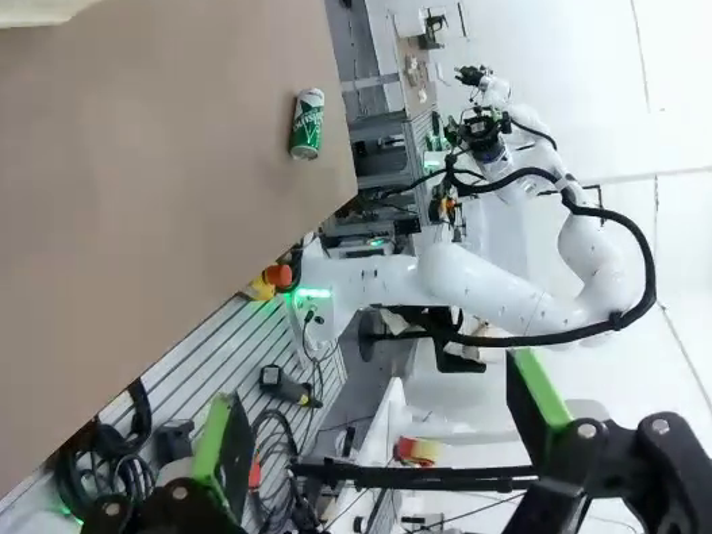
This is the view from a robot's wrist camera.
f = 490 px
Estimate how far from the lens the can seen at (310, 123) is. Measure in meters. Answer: 0.801 m
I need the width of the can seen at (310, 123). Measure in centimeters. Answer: 5.6 cm
